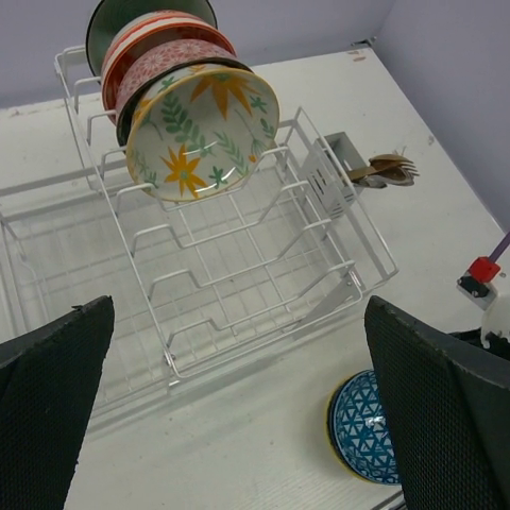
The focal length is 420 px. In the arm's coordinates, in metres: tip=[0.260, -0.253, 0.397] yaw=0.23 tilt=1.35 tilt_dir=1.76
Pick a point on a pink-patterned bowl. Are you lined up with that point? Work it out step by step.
Pink-patterned bowl: pixel (171, 58)
Spot straight below the gripper: (184, 436)
Error right in the picture ≈ -0.040 m
Error up in the picture ≈ 0.197 m
Picture right, in the arm's axes = (cos(yaw), sin(yaw)) = (cos(0.23), sin(0.23)) = (0.974, 0.228)
Picture up, in the arm's axes = (-sin(yaw), cos(yaw)) = (-0.228, 0.974)
Move = error right * picture right + error up * picture up = -0.040 * (0.974, 0.228) + 0.197 * (-0.228, 0.974) = (-0.084, 0.183) m
New position = tip + move = (0.260, -0.253) + (-0.084, 0.183) = (0.176, -0.070) m
Length of the move = sqrt((-0.084)^2 + 0.183^2) = 0.201 m
Lined up (within 0.02 m)? 0.201 >= 0.02, so no
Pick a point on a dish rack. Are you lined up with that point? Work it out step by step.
Dish rack: pixel (228, 288)
Spot straight below the gripper: (184, 436)
Error right in the picture ≈ 0.046 m
Error up in the picture ≈ 0.186 m
Picture right, in the arm's axes = (cos(yaw), sin(yaw)) = (cos(0.23), sin(0.23)) = (0.974, 0.228)
Picture up, in the arm's axes = (-sin(yaw), cos(yaw)) = (-0.228, 0.974)
Move = error right * picture right + error up * picture up = 0.046 * (0.974, 0.228) + 0.186 * (-0.228, 0.974) = (0.002, 0.192) m
New position = tip + move = (0.260, -0.253) + (0.002, 0.192) = (0.262, -0.061) m
Length of the move = sqrt(0.002^2 + 0.192^2) = 0.192 m
Lined up (within 0.02 m)? 0.192 >= 0.02, so no
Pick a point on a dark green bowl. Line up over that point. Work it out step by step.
Dark green bowl: pixel (107, 21)
Spot straight below the gripper: (184, 436)
Error right in the picture ≈ -0.091 m
Error up in the picture ≈ 0.252 m
Picture right, in the arm's axes = (cos(yaw), sin(yaw)) = (cos(0.23), sin(0.23)) = (0.974, 0.228)
Picture up, in the arm's axes = (-sin(yaw), cos(yaw)) = (-0.228, 0.974)
Move = error right * picture right + error up * picture up = -0.091 * (0.974, 0.228) + 0.252 * (-0.228, 0.974) = (-0.146, 0.225) m
New position = tip + move = (0.260, -0.253) + (-0.146, 0.225) = (0.114, -0.028) m
Length of the move = sqrt((-0.146)^2 + 0.225^2) = 0.268 m
Lined up already (within 0.02 m)? 0.268 >= 0.02, so no
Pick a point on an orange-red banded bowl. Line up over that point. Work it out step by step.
Orange-red banded bowl: pixel (155, 26)
Spot straight below the gripper: (184, 436)
Error right in the picture ≈ -0.054 m
Error up in the picture ≈ 0.231 m
Picture right, in the arm's axes = (cos(yaw), sin(yaw)) = (cos(0.23), sin(0.23)) = (0.974, 0.228)
Picture up, in the arm's axes = (-sin(yaw), cos(yaw)) = (-0.228, 0.974)
Move = error right * picture right + error up * picture up = -0.054 * (0.974, 0.228) + 0.231 * (-0.228, 0.974) = (-0.105, 0.213) m
New position = tip + move = (0.260, -0.253) + (-0.105, 0.213) = (0.155, -0.040) m
Length of the move = sqrt((-0.105)^2 + 0.213^2) = 0.237 m
Lined up already (within 0.02 m)? 0.237 >= 0.02, so no
